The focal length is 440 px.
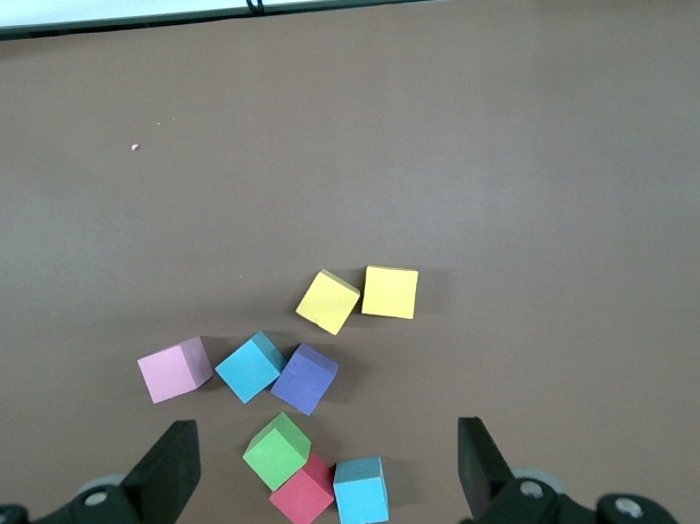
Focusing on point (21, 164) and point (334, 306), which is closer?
point (334, 306)

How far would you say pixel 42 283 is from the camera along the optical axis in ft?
2.050

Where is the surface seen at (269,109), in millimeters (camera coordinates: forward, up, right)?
(603, 208, -109)

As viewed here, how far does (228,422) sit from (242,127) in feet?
1.349

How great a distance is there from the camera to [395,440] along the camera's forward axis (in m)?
0.610

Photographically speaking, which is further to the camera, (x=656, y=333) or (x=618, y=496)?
(x=656, y=333)

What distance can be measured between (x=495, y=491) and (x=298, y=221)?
1.705 feet

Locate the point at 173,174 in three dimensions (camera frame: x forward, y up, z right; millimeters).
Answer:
(612, 120, -243)

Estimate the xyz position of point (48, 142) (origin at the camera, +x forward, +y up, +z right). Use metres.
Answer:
(0.618, 0.166, -0.420)

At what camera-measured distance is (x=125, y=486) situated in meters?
0.114

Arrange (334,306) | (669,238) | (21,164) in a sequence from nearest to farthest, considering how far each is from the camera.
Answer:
1. (334,306)
2. (669,238)
3. (21,164)

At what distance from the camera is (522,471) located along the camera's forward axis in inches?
23.69

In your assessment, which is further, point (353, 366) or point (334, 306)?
point (353, 366)

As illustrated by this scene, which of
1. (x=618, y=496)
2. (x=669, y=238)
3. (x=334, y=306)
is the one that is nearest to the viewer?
(x=618, y=496)

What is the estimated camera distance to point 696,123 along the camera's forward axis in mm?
576

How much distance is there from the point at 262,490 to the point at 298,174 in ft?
1.462

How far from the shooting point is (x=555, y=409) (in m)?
0.598

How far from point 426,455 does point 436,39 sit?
570 millimetres

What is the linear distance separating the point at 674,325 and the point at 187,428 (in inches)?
26.20

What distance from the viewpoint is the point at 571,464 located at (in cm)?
59.8

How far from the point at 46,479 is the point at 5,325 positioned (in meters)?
0.227

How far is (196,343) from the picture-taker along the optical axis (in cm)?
60.2

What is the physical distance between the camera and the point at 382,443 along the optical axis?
0.611 meters
